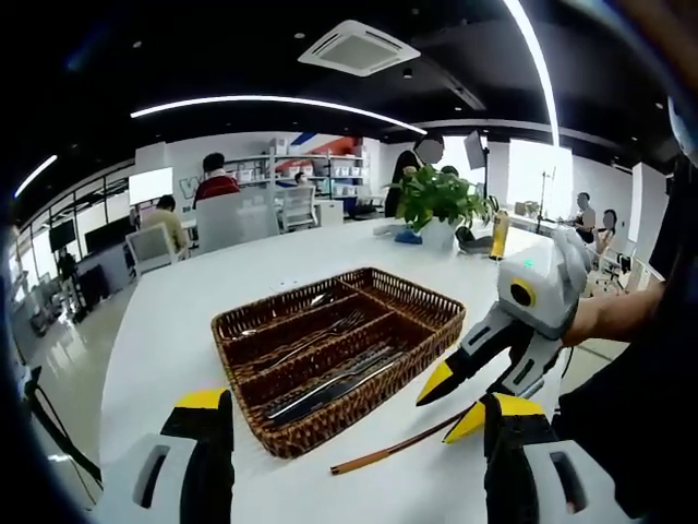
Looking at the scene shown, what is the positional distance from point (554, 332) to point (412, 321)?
0.719 ft

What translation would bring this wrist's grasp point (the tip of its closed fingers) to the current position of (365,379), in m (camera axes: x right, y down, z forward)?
(0.009, 0.075, 0.149)

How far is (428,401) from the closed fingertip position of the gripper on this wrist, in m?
0.112

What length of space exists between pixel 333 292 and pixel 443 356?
0.812ft

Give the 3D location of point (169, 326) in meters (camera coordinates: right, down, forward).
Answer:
(-0.405, 0.100, 0.356)

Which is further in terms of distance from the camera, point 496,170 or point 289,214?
point 496,170

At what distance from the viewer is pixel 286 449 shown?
0.159m

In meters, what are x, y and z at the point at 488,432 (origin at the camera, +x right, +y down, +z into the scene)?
(0.055, 0.066, 0.072)

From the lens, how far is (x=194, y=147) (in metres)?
3.033

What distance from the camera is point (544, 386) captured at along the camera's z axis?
8.85 inches

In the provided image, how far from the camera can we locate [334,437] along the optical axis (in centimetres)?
19.3

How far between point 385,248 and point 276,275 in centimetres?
41.2

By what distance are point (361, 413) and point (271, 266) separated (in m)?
0.556

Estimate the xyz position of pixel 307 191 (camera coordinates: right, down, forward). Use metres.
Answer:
(-0.690, -1.128, 2.747)

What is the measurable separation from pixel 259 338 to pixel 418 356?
0.739ft

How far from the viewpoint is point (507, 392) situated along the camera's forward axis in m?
0.141

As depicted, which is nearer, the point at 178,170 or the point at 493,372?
the point at 493,372

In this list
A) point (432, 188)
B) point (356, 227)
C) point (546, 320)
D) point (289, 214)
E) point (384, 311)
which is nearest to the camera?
point (546, 320)

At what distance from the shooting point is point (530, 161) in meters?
3.043

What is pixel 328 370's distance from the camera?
11.54 inches

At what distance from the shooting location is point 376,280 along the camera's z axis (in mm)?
508

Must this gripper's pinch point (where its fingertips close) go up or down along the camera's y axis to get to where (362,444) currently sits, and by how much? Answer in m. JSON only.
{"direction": "down", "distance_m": 0.113}

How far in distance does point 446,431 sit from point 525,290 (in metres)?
0.163

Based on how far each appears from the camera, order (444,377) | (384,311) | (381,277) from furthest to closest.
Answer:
1. (381,277)
2. (384,311)
3. (444,377)

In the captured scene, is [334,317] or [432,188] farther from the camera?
[432,188]

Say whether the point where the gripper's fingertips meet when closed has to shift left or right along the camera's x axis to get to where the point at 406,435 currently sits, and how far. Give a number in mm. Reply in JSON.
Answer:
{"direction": "right", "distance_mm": 49}

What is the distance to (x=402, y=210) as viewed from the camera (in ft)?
2.738
